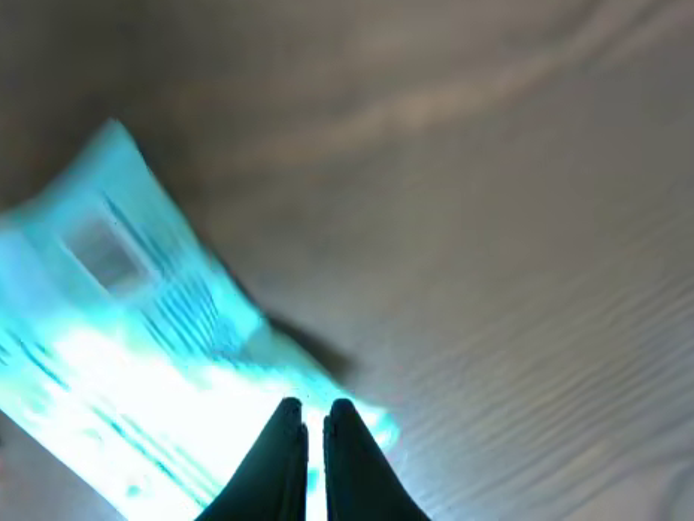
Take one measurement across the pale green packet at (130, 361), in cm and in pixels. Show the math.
Physical size ≈ 7.5 cm
Edges: (39, 438), (229, 279)
Size in the image = √((229 − 39)² + (438 − 279)²) = 248 px
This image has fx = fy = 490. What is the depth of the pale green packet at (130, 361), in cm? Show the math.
Depth = focal length × physical size ÷ size in the image = 490 × 7.5 ÷ 248 = 14.8 cm
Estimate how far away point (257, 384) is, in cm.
15.0
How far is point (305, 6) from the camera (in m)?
0.169
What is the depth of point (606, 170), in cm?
19.7
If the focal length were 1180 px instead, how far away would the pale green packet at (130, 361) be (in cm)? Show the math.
Depth = focal length × physical size ÷ size in the image = 1180 × 7.5 ÷ 248 = 35.7 cm
